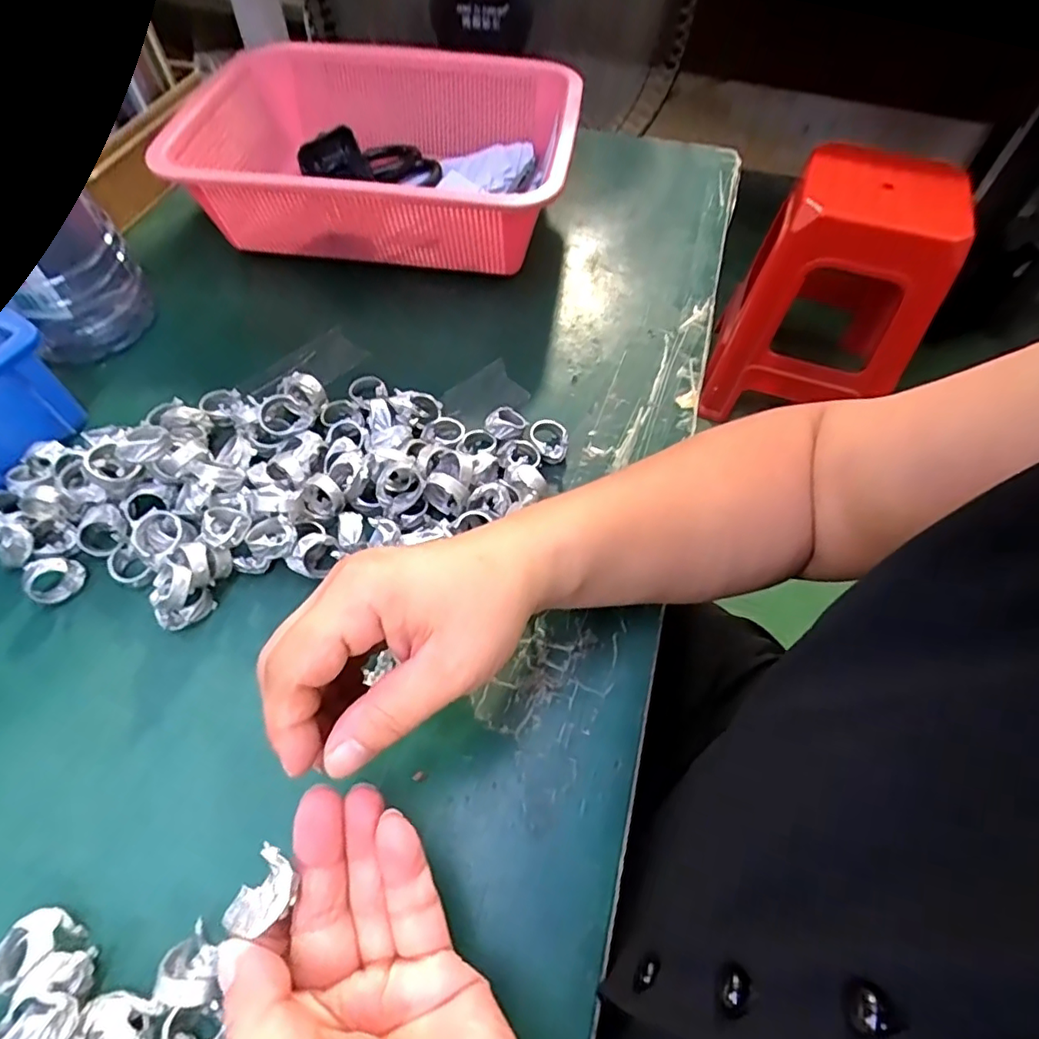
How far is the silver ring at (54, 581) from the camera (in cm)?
31.7
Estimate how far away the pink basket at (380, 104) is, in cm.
48.0
